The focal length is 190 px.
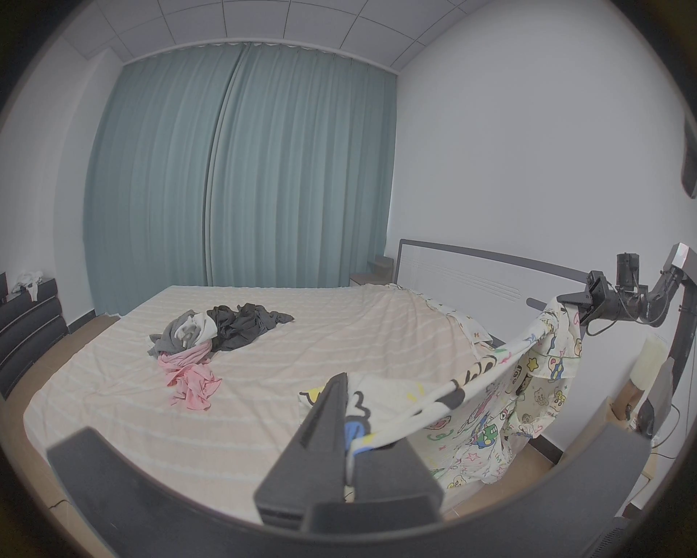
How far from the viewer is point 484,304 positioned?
884 mm

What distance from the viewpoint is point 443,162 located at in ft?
3.83

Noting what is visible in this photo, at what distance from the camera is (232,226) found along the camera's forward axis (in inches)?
56.49

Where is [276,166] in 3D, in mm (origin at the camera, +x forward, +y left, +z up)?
(1417, 612, 969)

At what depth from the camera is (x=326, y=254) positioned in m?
1.79

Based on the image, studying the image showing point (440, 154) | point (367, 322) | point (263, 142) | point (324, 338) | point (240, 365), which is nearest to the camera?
point (240, 365)

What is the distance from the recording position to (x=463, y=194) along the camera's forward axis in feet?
3.39

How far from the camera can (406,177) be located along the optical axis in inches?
63.46

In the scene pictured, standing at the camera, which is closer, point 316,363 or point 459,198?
point 316,363

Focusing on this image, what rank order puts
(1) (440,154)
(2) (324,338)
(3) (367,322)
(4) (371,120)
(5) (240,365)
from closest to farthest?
1. (5) (240,365)
2. (2) (324,338)
3. (3) (367,322)
4. (1) (440,154)
5. (4) (371,120)

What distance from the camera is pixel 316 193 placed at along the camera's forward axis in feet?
5.23

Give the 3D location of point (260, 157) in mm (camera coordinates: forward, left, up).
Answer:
(1359, 750, 1050)

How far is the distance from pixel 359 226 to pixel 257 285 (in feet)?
3.79

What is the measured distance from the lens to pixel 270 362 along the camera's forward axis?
61.1cm

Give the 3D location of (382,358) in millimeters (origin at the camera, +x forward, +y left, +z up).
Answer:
(682, -136, -304)

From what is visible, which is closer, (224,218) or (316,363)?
(316,363)

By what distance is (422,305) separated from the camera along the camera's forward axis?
1039 millimetres

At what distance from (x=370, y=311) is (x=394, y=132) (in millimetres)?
1920

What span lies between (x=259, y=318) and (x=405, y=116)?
222.3 centimetres

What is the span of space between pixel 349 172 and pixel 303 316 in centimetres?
143.0

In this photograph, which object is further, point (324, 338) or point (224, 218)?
point (224, 218)

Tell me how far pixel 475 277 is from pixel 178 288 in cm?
206.1

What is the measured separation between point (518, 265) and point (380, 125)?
1.86 m
